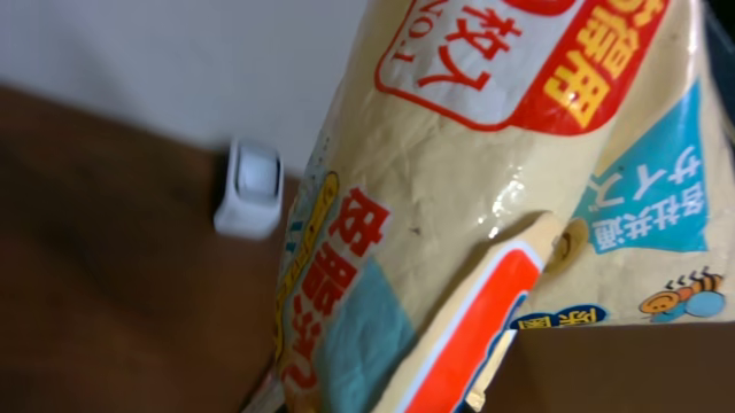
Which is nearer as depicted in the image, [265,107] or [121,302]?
[121,302]

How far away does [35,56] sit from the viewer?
0.445 meters

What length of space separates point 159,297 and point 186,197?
15.8cm

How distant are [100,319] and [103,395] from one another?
0.077 m

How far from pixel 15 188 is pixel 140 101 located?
0.616 ft

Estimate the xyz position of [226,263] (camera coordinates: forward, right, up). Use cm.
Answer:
(53.7, -20.7, -8.1)

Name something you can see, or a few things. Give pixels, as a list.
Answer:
- bag [494, 207]

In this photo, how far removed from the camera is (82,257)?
1.368 feet

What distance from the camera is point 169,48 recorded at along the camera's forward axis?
0.475 m

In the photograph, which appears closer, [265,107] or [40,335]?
[40,335]

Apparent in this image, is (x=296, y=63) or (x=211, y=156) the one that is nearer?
(x=296, y=63)

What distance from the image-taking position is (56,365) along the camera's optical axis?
0.356m

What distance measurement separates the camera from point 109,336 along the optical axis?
39.6 centimetres

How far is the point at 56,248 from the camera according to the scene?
406mm

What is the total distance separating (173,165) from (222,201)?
8.7 cm

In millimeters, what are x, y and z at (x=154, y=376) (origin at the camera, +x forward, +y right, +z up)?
(405, -236, -186)

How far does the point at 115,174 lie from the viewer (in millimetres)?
493

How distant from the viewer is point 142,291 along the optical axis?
44.1 cm
